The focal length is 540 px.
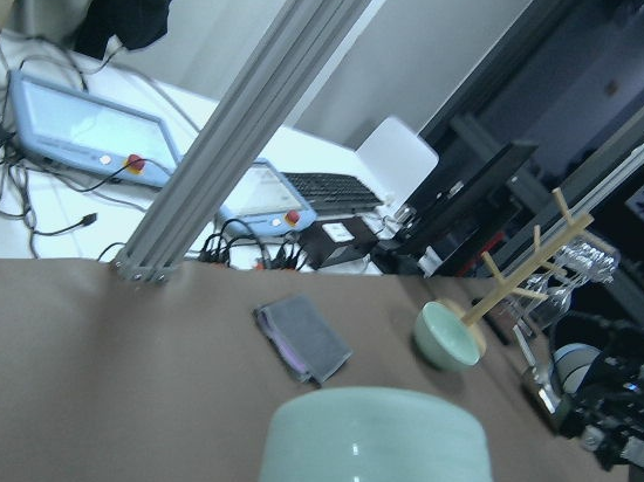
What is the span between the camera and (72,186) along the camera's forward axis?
0.941m

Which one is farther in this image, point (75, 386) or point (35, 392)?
point (75, 386)

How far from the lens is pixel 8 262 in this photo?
24.48 inches

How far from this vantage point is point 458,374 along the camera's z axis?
1187mm

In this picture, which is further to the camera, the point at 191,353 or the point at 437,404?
the point at 191,353

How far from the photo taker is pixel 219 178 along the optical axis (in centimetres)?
61.1

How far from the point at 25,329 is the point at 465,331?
33.17 inches

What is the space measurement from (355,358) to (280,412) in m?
0.826

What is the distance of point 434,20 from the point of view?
2.542 meters

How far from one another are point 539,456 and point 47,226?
1072 millimetres

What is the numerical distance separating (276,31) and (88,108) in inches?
30.98

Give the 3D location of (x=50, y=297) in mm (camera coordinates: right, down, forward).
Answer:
(-310, 65, 623)

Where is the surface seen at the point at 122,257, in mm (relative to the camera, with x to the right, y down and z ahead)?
(-232, 20, 635)

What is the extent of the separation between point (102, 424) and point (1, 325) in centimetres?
14.4

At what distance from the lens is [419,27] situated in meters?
2.521

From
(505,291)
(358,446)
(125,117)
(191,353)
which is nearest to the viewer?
(358,446)

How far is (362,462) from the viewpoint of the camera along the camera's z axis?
3.92 inches

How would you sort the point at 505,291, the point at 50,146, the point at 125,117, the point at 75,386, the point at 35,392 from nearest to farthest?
the point at 35,392, the point at 75,386, the point at 50,146, the point at 505,291, the point at 125,117

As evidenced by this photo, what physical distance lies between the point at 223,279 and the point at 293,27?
0.508m

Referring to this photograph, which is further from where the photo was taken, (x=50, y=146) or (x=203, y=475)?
(x=50, y=146)

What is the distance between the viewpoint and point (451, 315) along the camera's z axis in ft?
3.811

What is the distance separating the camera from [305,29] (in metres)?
0.530

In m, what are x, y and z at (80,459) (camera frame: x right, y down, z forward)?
(-0.227, 0.205, 0.505)
